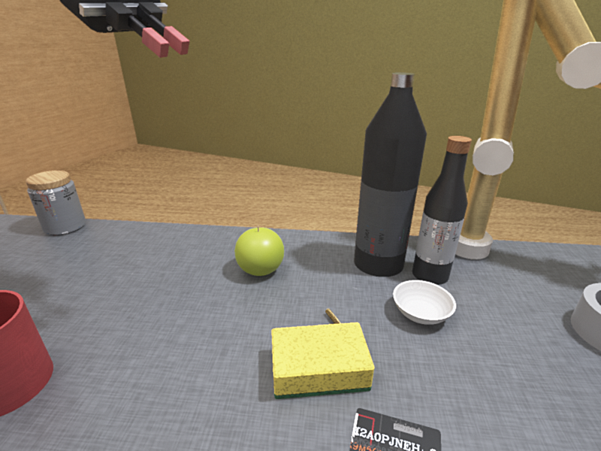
The bottle seen at (389, 181) lies at a distance from the jar seen at (55, 202) of about 0.618 m.
From the viewpoint, the jar seen at (55, 202) is farther than the sponge seen at (321, 361) by approximately 0.284 m.
The estimated depth of the bowl seen at (424, 301) from the camera is 0.536 m.
In camera coordinates, pixel (397, 139) has a depth of 0.487 m.
From the lens, the bottle seen at (389, 181) is about 0.517 m away.
Judging by eye, pixel (342, 181) is 2.935 m from the camera.
The z-distance from the camera to pixel (536, 231) is 2.211 m.
